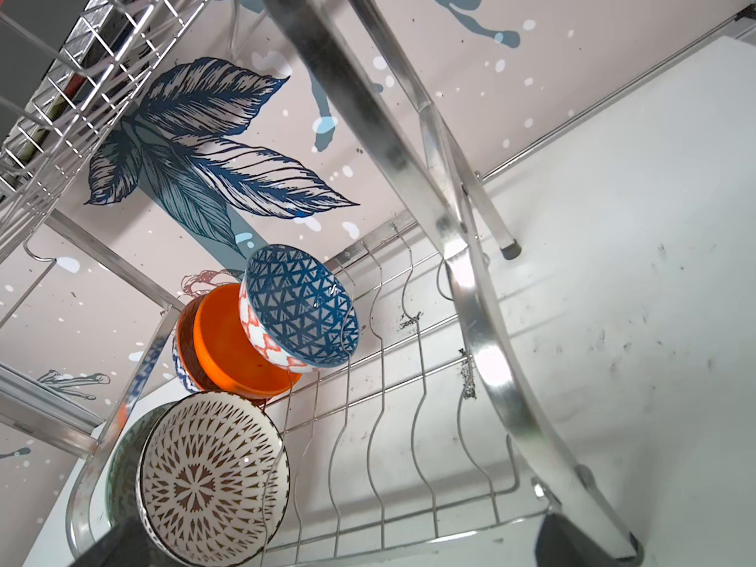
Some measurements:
<question>If the robot picked up the blue triangle-patterned bowl at pixel (300, 310), which horizontal direction would it need to carry it to reach the grey-green bowl at pixel (120, 468)? Format: JSON</question>
<answer>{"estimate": "left"}</answer>
<question>To line up sideways with the orange bowl at pixel (233, 353), should the gripper move to the left or to the right? Format: JSON</question>
<answer>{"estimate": "left"}</answer>
<question>From the dotted radial bowl at pixel (209, 480), in which camera directions and by how much does the grey-green bowl at pixel (120, 468) lie? Left/right, up/down, forward/back please. I need it in centimeters. Positive means right and up and forward. Format: JSON</question>
<answer>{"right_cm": -4.3, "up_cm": 2.8, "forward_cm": -5.1}</answer>
<question>Relative to the photo, should the orange bowl at pixel (233, 353) be pushed down or up so it arrives at the grey-green bowl at pixel (120, 468)? Format: JSON</question>
<answer>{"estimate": "down"}</answer>
<question>If someone dragged the grey-green bowl at pixel (120, 468) to the blue triangle-patterned bowl at pixel (300, 310), would that drag bring the object closer to the camera or farther from it? Format: JSON</question>
<answer>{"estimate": "farther"}</answer>
